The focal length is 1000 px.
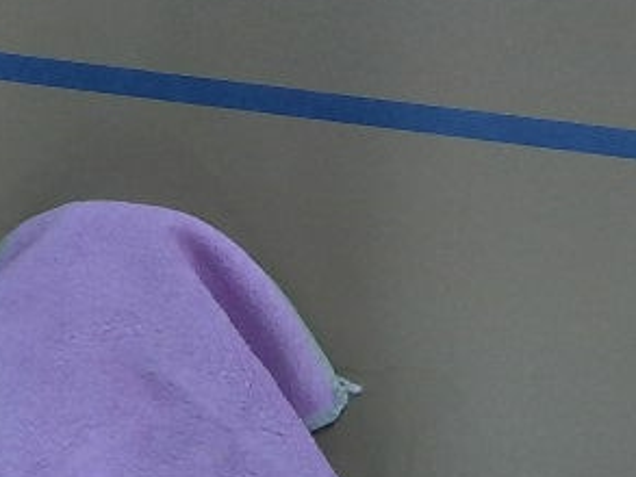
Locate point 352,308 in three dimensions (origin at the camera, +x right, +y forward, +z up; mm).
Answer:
(13, 364, -25)

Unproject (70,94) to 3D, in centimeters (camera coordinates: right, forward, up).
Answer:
(-9.1, 36.6, 5.3)

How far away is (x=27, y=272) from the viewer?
12.94 inches

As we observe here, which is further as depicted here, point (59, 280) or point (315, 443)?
point (315, 443)

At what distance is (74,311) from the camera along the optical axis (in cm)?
32.3

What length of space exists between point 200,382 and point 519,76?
0.152 meters

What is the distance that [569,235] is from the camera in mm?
354

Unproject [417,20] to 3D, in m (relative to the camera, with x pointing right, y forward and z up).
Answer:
(0.036, 0.352, 0.078)

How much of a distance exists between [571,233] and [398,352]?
2.95 inches

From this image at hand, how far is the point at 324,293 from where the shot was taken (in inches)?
14.33

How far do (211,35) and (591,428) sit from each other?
0.639 feet

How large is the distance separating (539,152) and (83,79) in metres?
0.167

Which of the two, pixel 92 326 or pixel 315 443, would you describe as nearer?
pixel 92 326

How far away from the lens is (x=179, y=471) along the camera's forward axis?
1.172ft

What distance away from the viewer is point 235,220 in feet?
1.196

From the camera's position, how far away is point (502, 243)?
35.6 cm

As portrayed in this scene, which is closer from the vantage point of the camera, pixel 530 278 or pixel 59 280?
pixel 59 280

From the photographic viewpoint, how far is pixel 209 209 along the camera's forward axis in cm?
36.5

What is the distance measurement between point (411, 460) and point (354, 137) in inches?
4.63

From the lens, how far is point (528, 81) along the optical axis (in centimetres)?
35.0
